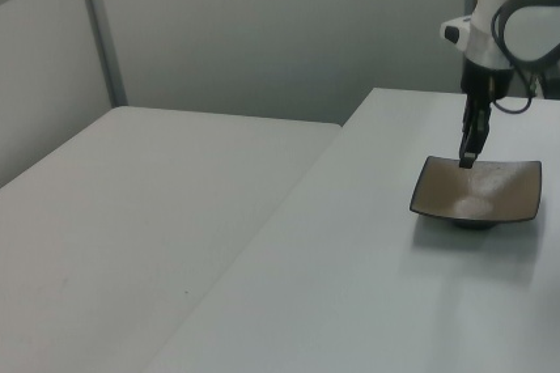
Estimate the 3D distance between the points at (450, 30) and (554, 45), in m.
0.234
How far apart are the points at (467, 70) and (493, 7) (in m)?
0.110
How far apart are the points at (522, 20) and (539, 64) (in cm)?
6.3
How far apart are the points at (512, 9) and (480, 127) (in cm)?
22.0
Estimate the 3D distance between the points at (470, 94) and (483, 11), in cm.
12.8
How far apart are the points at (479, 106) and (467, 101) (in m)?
0.050
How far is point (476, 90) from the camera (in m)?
1.200
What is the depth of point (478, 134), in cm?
121.7
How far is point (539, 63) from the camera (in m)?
1.031
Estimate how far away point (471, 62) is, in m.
1.199
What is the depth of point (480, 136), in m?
1.226
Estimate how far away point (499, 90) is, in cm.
119.8
